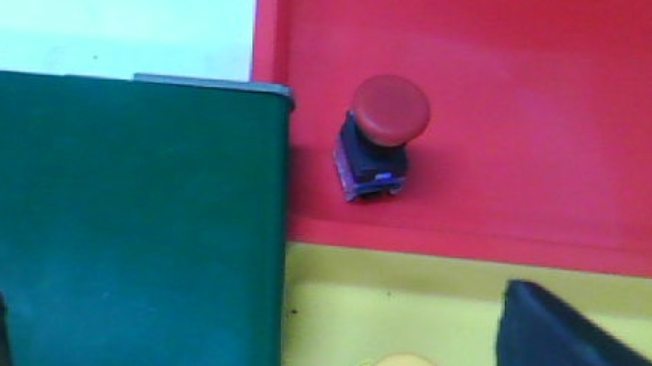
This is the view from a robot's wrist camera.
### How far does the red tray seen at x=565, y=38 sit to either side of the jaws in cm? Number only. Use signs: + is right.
19.6

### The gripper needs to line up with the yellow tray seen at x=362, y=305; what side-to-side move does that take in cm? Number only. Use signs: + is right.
5.3

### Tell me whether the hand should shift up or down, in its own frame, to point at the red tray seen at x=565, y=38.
down

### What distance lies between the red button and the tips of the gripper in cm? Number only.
25.1

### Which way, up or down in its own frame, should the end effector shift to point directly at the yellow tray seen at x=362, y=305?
down

